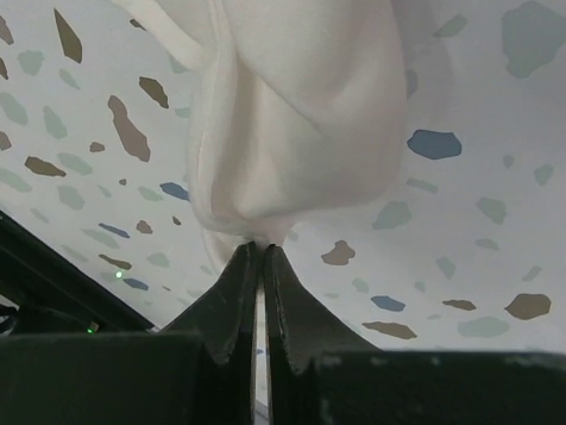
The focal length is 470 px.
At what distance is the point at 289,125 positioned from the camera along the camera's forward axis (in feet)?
0.432

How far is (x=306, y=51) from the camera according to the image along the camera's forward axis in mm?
110

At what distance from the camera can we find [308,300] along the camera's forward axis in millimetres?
99

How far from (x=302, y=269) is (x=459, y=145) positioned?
9.9 cm

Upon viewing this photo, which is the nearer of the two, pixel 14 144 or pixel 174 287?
pixel 14 144

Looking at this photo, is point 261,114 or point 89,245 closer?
point 261,114

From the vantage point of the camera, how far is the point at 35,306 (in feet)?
0.945

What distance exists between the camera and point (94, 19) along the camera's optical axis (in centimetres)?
13.7

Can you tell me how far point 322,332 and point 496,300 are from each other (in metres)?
0.144

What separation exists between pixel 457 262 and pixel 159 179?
0.123 m

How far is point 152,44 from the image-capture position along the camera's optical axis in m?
0.140

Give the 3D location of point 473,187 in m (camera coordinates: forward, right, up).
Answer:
(0.153, 0.062, 0.008)

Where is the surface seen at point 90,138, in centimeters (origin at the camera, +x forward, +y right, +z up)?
(18.2, -7.6, 2.9)

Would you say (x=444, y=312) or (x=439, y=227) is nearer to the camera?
(x=439, y=227)

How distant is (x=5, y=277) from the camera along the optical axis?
0.283m

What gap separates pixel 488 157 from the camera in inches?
5.62

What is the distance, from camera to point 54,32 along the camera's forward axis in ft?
0.476

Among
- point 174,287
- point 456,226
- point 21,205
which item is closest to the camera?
point 456,226

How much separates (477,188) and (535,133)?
0.087 feet

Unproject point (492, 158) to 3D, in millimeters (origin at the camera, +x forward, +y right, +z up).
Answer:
(143, 63, 16)

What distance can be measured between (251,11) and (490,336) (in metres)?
0.187

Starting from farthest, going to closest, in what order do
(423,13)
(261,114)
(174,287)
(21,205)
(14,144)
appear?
(174,287) > (21,205) > (14,144) > (261,114) > (423,13)

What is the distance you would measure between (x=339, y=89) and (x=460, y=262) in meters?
0.100
